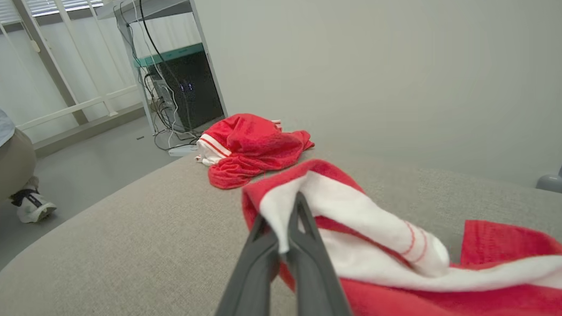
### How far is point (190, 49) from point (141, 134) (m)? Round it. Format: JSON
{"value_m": 0.80}

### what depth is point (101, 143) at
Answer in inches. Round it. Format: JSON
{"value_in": 82}

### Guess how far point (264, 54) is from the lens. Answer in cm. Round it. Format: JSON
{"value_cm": 82}

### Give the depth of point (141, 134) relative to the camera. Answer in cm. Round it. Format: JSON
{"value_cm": 213}

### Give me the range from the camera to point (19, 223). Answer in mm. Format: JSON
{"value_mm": 1316}

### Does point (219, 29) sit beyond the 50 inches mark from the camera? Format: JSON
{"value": false}

